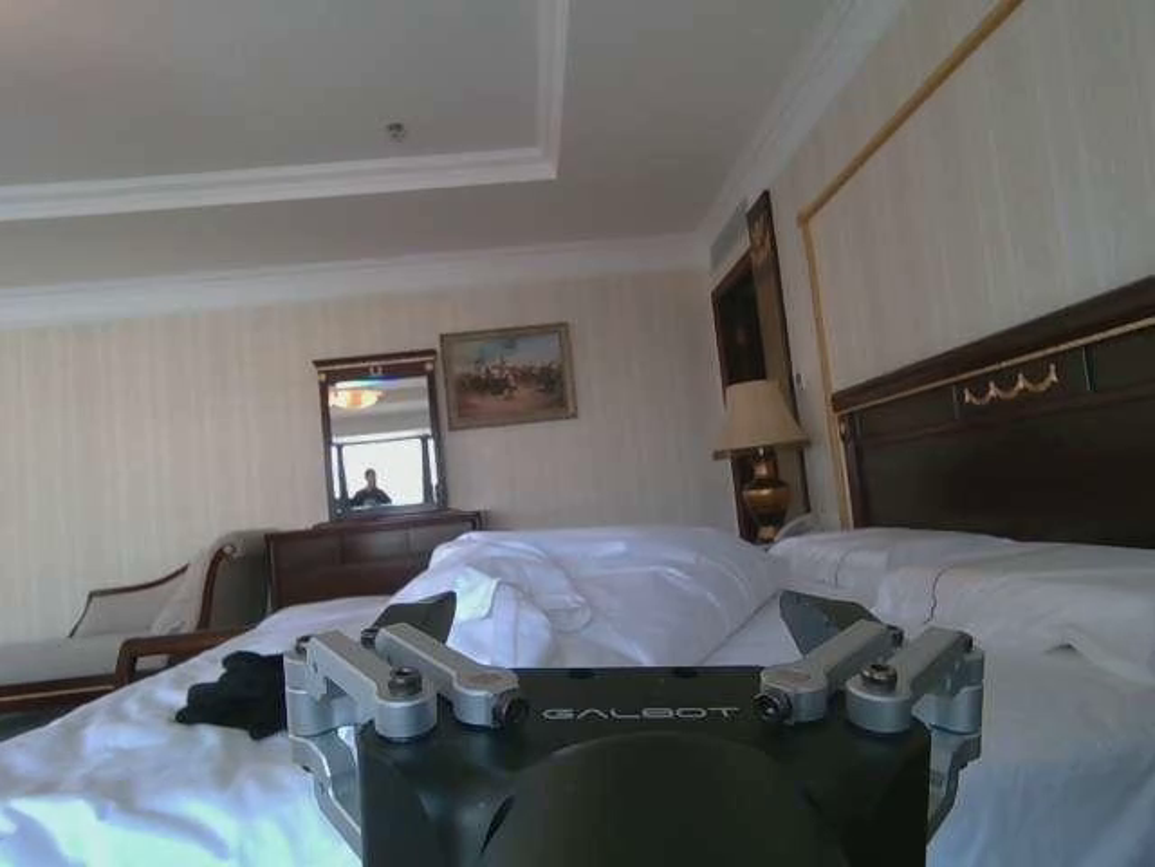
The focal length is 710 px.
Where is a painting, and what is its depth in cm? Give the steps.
Location: (508, 374)
Opposite edges: (446, 382), (570, 370)
Size in pixels = √((570 − 446)² + (382 − 370)²) = 125 px
Real size ≈ 78.3 cm
Depth = focal length × real size / size in pixels = 710 × 78.3 / 125 = 444.7 cm
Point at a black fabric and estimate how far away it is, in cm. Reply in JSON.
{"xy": [246, 699], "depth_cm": 106.1}
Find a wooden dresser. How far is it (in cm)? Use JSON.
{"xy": [343, 559], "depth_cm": 387.8}
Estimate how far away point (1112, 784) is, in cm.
79.1
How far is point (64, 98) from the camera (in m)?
2.736
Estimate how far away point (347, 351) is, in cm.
445.6
